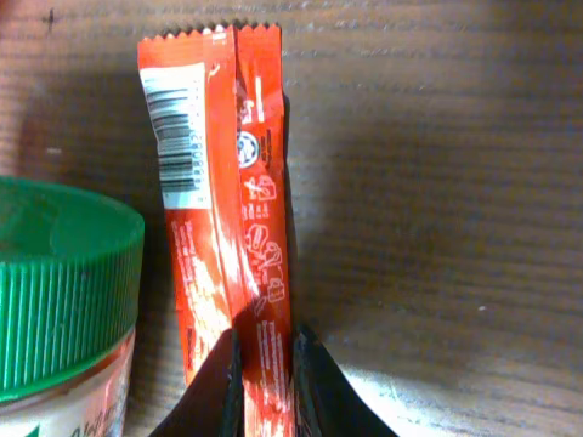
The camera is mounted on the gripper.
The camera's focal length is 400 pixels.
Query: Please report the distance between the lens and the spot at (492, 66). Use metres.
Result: Its depth is about 0.083 m.
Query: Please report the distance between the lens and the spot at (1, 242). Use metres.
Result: Its depth is about 0.066 m.
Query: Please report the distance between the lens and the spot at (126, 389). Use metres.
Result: Its depth is about 0.088 m.
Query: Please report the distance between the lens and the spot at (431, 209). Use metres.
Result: Its depth is about 0.090 m.
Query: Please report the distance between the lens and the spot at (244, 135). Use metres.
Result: Its depth is about 0.090 m.
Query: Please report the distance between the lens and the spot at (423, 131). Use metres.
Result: Its depth is about 0.088 m.
